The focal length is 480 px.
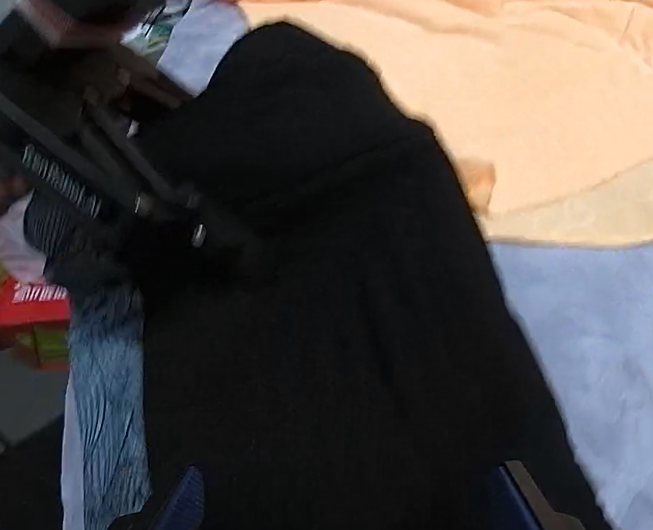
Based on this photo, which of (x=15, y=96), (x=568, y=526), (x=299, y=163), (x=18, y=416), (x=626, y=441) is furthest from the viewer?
(x=18, y=416)

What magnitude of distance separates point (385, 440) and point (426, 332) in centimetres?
4.3

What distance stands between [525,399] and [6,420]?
1276mm

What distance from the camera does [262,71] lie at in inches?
8.47

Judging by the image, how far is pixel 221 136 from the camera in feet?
0.65

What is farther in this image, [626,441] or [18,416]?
[18,416]

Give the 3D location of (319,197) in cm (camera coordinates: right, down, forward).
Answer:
(-0.3, -2.9, 20.2)

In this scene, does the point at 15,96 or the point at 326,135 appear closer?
the point at 15,96

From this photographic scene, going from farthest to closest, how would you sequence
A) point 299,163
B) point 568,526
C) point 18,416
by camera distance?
point 18,416, point 299,163, point 568,526

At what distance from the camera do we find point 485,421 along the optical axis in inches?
5.82

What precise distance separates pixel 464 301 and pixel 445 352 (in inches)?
0.89

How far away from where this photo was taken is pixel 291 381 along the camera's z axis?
0.17 m

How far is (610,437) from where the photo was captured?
0.501 feet

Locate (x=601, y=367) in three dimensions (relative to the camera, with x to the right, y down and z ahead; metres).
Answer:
(0.113, 0.038, 0.170)

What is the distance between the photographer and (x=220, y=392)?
165 millimetres

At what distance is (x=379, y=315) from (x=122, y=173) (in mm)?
104

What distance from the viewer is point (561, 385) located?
166 mm

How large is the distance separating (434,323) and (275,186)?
0.09 meters

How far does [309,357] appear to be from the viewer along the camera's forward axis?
0.17m

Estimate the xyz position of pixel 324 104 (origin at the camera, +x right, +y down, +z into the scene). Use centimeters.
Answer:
(-0.1, -7.5, 21.4)

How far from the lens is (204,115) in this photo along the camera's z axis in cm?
20.0

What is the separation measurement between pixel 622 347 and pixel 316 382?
133mm

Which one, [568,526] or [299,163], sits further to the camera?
[299,163]
